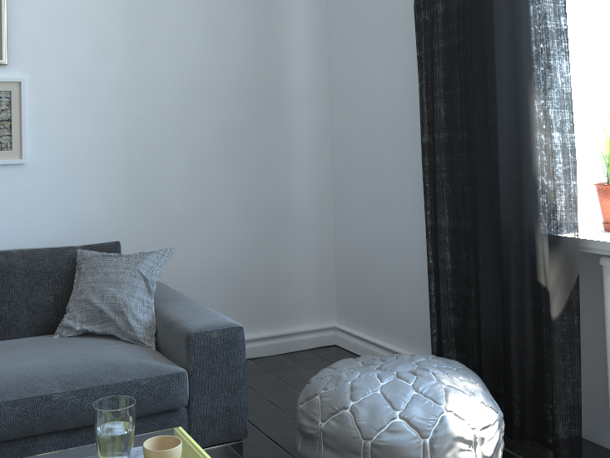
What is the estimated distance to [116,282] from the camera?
2950 mm

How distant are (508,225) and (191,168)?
5.54 feet

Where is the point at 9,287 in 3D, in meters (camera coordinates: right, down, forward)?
(-1.21, 0.24, 2.99)

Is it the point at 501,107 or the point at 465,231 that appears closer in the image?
the point at 501,107

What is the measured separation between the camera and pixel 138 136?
11.9 ft

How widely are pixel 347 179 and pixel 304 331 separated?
865 millimetres

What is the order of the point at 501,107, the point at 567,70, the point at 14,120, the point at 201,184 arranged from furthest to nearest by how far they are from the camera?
the point at 201,184 → the point at 14,120 → the point at 501,107 → the point at 567,70

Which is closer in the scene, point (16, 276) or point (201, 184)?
point (16, 276)

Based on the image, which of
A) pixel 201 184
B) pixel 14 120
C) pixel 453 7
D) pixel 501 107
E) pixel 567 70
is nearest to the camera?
pixel 567 70

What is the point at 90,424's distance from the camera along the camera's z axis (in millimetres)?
2451

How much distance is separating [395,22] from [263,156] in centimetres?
101

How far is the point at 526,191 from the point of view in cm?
273

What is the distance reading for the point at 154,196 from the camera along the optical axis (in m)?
3.69

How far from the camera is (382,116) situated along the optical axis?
3685 mm

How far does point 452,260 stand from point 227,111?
1.45 metres

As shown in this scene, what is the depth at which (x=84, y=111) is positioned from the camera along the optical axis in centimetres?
348

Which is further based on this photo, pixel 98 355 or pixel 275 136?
pixel 275 136

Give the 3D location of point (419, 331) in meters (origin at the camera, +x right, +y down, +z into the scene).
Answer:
(0.53, 0.47, 3.59)

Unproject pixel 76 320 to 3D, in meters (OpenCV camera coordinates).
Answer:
(-0.91, 0.36, 2.97)

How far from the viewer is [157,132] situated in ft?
12.0

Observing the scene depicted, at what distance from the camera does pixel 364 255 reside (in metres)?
3.95

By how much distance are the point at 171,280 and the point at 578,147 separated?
2032 mm

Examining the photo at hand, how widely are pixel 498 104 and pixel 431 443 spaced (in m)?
1.23
